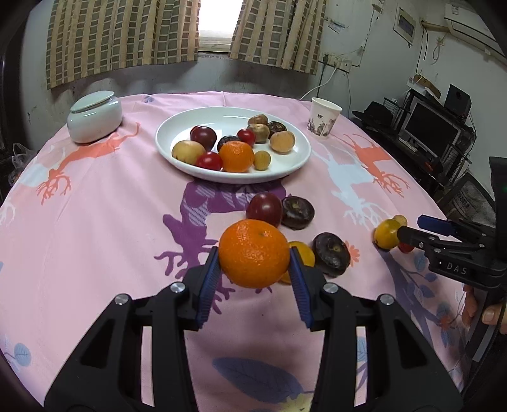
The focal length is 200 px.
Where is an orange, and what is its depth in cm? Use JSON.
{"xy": [254, 256], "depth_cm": 10.2}
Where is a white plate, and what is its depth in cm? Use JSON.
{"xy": [226, 120], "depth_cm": 37.5}
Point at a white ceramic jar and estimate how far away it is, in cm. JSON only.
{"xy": [95, 115], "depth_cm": 25.5}
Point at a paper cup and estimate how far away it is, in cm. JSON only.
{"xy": [324, 112], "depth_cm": 36.0}
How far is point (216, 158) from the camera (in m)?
0.230
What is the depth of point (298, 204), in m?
0.217
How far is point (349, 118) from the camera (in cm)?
119.6
